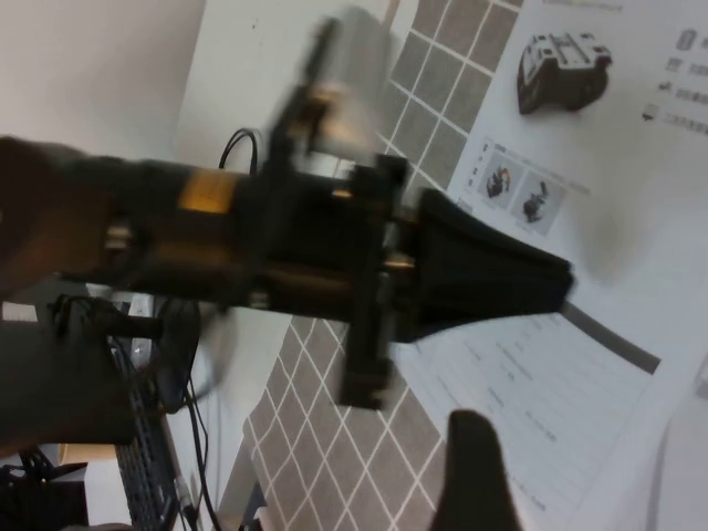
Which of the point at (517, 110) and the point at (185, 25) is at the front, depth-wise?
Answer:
The closer one is the point at (517, 110).
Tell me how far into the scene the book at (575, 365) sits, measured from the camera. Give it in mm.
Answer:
About 329mm from the camera.
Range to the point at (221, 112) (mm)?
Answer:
About 874mm.
